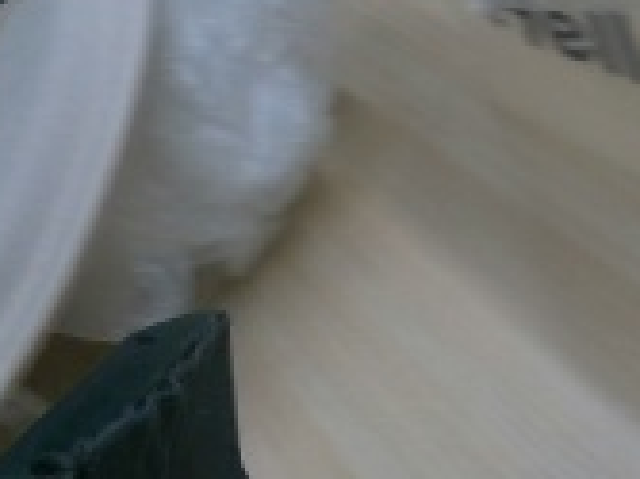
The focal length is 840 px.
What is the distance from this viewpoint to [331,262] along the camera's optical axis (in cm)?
25.1

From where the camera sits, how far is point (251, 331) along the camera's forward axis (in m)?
0.246

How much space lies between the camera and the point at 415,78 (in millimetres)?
292

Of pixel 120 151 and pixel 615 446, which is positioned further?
pixel 120 151

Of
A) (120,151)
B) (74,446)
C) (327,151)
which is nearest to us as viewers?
(74,446)

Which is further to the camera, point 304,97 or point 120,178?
point 304,97

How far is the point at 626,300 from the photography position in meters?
0.197

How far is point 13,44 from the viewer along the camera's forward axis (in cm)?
28.8

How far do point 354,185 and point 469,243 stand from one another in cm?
5.1

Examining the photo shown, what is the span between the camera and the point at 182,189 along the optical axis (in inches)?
9.59

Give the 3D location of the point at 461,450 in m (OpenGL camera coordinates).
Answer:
(0.033, -0.049, -0.190)

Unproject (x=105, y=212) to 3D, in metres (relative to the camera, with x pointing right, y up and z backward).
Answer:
(-0.056, 0.007, -0.237)

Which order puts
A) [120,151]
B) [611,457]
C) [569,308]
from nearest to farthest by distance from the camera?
1. [611,457]
2. [569,308]
3. [120,151]

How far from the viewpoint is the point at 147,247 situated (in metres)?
0.245

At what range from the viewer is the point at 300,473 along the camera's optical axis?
0.206 metres

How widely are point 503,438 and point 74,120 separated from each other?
140 millimetres

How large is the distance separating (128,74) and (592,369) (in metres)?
0.140

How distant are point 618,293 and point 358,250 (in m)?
0.080

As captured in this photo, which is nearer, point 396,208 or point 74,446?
point 74,446

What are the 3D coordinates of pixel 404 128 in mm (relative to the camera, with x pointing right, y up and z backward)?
(29, 36, -277)

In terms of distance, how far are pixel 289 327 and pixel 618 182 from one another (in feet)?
0.331

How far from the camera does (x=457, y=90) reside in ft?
0.913

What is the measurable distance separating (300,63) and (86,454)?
207mm
